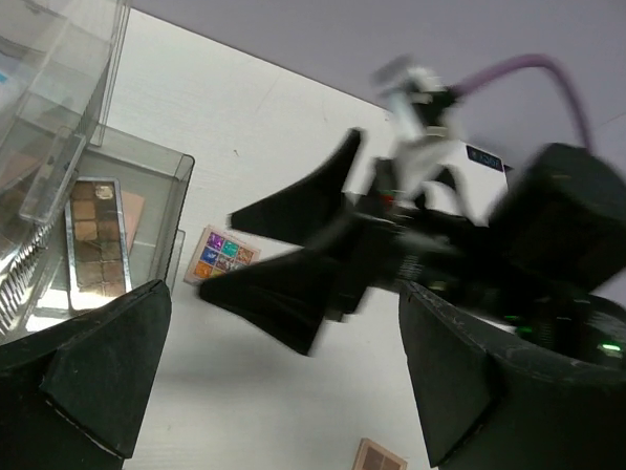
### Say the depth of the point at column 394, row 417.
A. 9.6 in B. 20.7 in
B. 20.7 in

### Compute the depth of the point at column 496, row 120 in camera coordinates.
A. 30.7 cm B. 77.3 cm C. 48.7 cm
B. 77.3 cm

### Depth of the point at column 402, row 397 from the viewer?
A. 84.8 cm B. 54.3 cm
B. 54.3 cm

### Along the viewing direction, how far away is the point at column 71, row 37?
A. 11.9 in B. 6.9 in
A. 11.9 in

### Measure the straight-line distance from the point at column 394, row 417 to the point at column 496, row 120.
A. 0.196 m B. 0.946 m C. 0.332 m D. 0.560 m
D. 0.560 m

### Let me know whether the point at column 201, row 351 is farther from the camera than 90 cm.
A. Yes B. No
B. No

